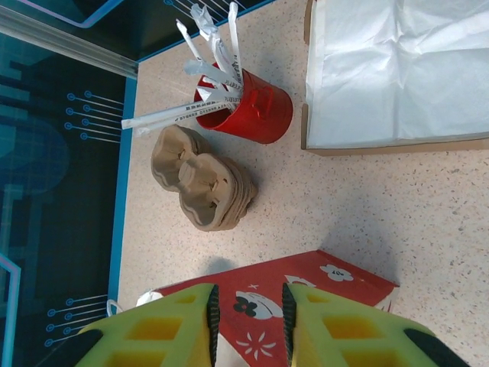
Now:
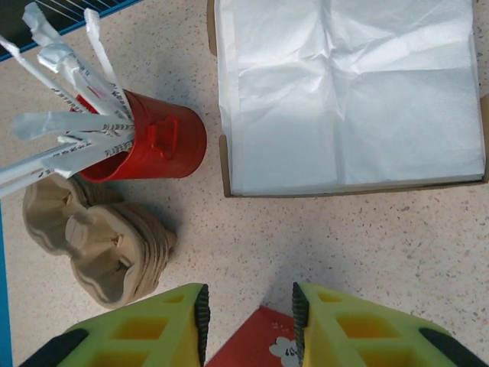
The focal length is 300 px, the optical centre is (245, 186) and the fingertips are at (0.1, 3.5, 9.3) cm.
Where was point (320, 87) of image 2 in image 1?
[387, 65]
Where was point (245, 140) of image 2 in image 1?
[323, 107]
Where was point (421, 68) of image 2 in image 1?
[475, 47]
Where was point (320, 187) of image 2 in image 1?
[378, 143]
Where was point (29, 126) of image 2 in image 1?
[191, 67]
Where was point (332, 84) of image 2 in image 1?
[397, 62]
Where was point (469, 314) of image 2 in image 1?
out of view
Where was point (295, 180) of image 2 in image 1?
[358, 138]
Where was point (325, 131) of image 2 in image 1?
[386, 98]
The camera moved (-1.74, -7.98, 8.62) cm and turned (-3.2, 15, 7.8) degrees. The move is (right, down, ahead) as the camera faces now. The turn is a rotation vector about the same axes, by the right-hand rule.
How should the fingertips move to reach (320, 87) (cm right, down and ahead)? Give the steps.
In image 1: (387, 65)
Lens distortion: small
Corrected for the turn = (387, 65) rotated by (3.2, -15, -7.8) degrees = (285, 43)
Disparity in y = 43 - 87 = -44 px
Pixels from centre = 43 - 186 = -143 px
Depth = (focal length * move down - pixels from centre * move ahead) / disparity = (300 * (-7.98) - (-143) * 8.62) / (-44) = (-2394 - (-1232.66)) / (-44) = -1161.34 / (-44) = 26.4 cm
Right of the camera = (x - centre x) * depth / focal length = (320 - 245) * 26.4 / 300 = 6.6 cm
Down from the camera = (y - centre y) * depth / focal length = (87 - 186) * 26.4 / 300 = -8.7 cm
From the fingertips = (right, down, depth) - fingertips = (6.6, -8.7, 26.4) - (0.1, 3.5, 9.3) = (6.5, -12.2, 17.1) cm
Between the fingers? no
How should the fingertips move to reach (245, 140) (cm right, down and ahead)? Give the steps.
In image 1: (323, 107)
Lens distortion: small
Corrected for the turn = (323, 107) rotated by (3.2, -15, -7.8) degrees = (231, 87)
Disparity in y = 87 - 140 = -53 px
Pixels from centre = 87 - 186 = -99 px
Depth = (focal length * move down - pixels from centre * move ahead) / disparity = (300 * (-7.98) - (-99) * 8.62) / (-53) = (-2394 - (-853.38)) / (-53) = -1540.62 / (-53) = 29.1 cm
Right of the camera = (x - centre x) * depth / focal length = (245 - 245) * 29.1 / 300 = 0.0 cm
Down from the camera = (y - centre y) * depth / focal length = (140 - 186) * 29.1 / 300 = -4.5 cm
From the fingertips = (right, down, depth) - fingertips = (0.0, -4.5, 29.1) - (0.1, 3.5, 9.3) = (-0.1, -8.0, 19.8) cm
Between the fingers? no
